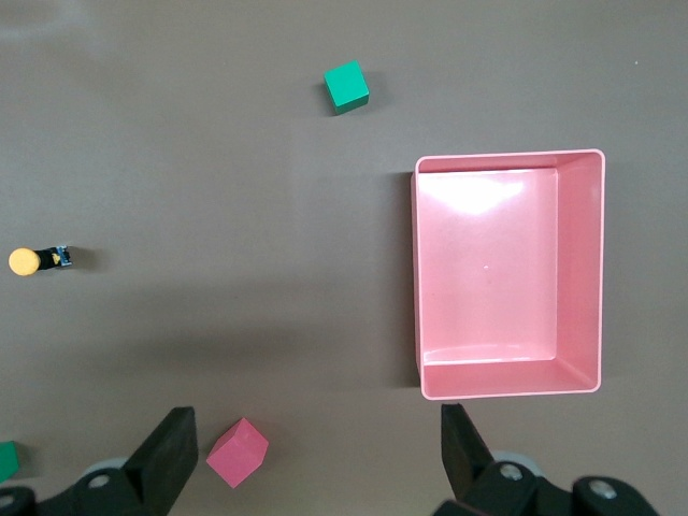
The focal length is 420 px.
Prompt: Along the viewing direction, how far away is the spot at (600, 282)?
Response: 54.2cm or so.

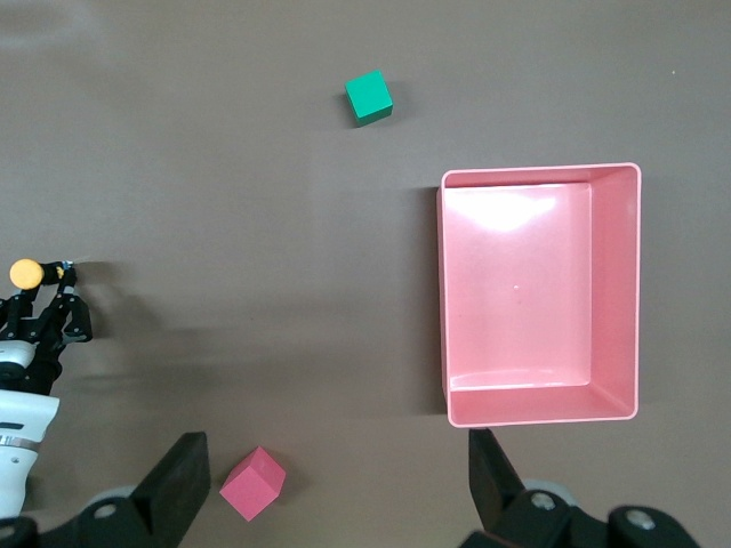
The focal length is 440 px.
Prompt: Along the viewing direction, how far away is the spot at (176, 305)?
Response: 64.6cm or so.

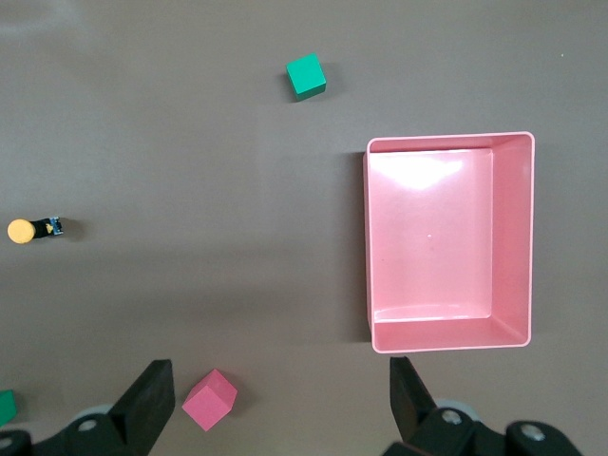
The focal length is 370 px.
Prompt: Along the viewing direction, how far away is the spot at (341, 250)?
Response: 64.0cm or so.

